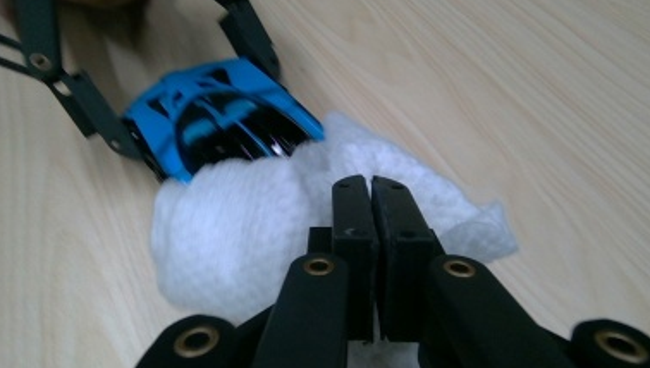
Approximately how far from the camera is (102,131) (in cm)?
14.4

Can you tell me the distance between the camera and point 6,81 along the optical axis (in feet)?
0.65

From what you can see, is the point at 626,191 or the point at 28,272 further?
the point at 626,191

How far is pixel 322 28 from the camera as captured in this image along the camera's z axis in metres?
0.23

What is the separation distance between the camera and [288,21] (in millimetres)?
232

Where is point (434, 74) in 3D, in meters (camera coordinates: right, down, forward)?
(0.061, -0.061, 0.208)

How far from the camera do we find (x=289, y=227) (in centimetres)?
9.8

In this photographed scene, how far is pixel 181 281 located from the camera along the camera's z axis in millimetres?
112

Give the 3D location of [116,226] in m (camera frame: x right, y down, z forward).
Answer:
(-0.086, 0.017, 0.154)

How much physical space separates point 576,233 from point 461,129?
0.07m

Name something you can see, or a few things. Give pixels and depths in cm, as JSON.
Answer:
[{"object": "crumpled white wipe", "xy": [250, 222], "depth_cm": 10.4}]

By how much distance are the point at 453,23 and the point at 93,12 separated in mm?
226

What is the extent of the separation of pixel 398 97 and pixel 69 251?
165 mm

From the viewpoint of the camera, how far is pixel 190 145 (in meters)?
0.15

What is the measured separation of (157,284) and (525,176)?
164mm

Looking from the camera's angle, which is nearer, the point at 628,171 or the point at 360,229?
the point at 360,229

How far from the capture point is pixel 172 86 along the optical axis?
6.51 inches

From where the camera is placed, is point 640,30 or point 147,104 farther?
point 640,30
